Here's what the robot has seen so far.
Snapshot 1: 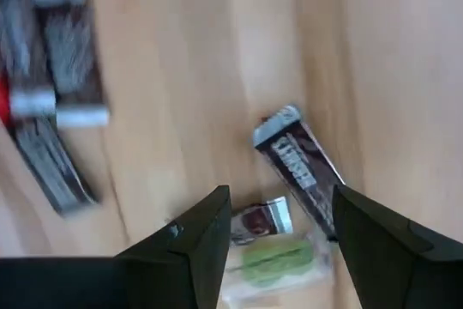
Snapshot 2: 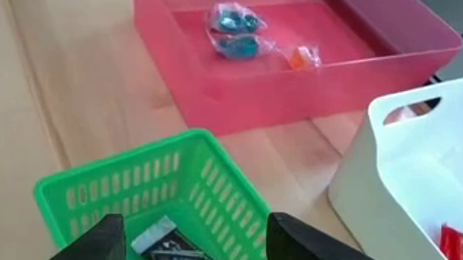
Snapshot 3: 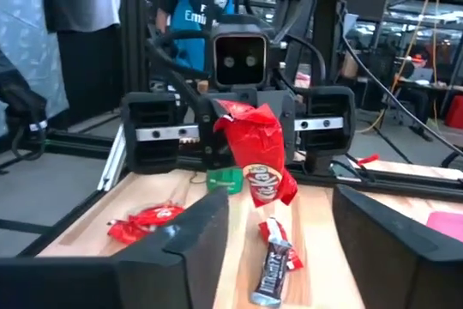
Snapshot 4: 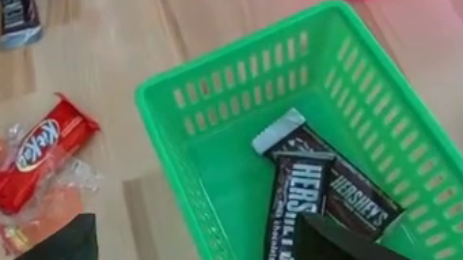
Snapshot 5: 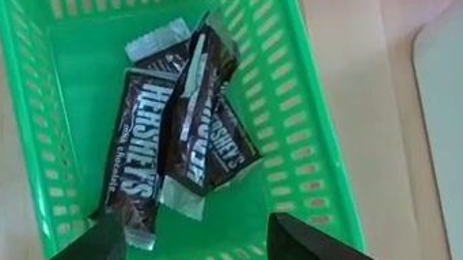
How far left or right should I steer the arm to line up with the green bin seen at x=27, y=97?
Left 6.1 cm.
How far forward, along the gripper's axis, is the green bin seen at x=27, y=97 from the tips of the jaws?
6.3 cm.
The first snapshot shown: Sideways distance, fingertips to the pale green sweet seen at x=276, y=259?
Left 0.2 cm.
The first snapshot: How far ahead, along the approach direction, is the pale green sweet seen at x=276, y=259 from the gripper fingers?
3.8 cm.
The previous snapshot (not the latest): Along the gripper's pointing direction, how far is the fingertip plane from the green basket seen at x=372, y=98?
11.5 cm.
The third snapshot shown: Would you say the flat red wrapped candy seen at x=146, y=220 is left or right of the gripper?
Left.
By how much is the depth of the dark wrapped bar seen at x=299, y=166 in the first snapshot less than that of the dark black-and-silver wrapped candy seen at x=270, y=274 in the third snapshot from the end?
16.7 cm.
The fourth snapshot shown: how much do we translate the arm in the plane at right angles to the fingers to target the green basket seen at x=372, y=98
Right 8.9 cm; up 1.0 cm.
